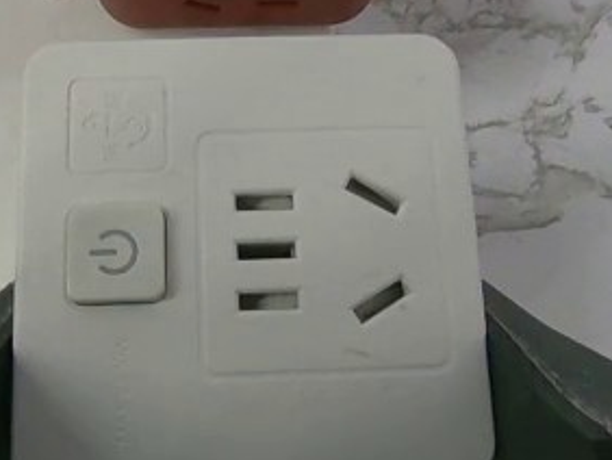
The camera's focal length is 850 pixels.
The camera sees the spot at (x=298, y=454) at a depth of 4.0 inches.
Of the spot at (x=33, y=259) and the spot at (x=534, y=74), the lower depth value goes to the spot at (x=33, y=259).
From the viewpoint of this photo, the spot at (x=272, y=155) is 4.3 inches away.
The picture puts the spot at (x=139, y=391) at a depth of 4.1 inches.
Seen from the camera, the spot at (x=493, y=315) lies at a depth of 4.6 inches.
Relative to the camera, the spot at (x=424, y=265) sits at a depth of 4.3 inches.
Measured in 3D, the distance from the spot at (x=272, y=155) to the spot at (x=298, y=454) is 1.5 inches.
